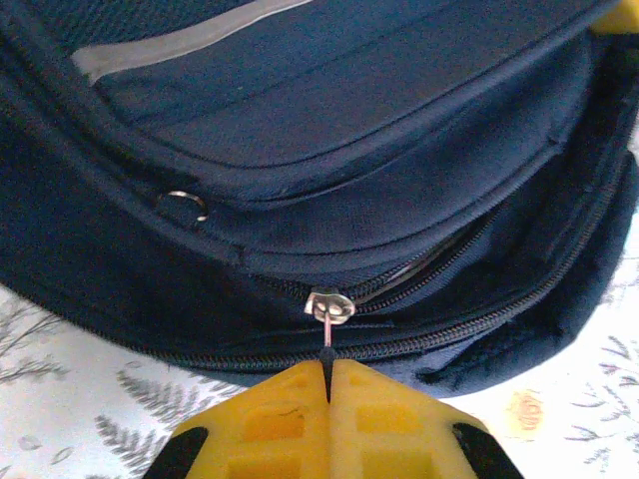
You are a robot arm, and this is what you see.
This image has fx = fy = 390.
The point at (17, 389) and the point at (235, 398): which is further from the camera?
the point at (17, 389)
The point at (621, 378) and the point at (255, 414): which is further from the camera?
the point at (621, 378)
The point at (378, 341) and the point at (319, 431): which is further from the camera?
the point at (378, 341)
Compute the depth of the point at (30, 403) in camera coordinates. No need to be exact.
around 15 cm
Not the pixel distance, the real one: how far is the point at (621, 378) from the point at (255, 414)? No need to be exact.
around 25 cm
